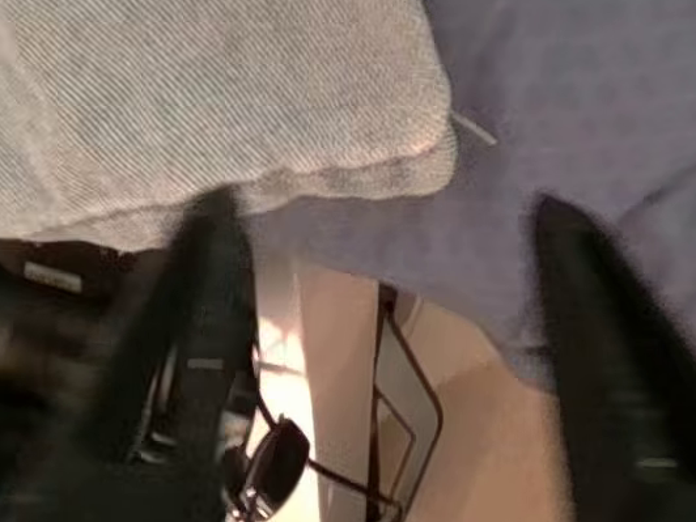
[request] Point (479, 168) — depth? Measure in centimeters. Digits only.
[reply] 18.9
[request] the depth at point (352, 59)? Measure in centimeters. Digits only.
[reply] 16.7
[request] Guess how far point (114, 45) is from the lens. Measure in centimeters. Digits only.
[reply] 16.7
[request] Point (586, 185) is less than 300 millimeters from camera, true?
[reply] Yes.
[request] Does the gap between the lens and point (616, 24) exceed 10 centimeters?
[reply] Yes.
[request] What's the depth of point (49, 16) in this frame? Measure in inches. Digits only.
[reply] 6.5
